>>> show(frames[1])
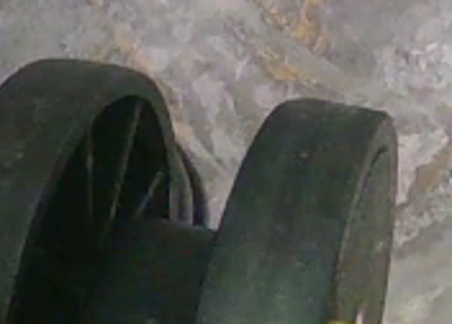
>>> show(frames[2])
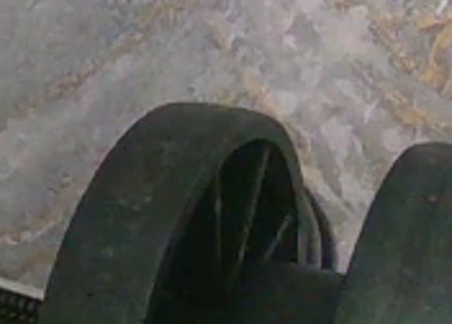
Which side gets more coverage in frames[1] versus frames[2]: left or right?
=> Right
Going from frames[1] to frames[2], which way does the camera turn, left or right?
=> Left
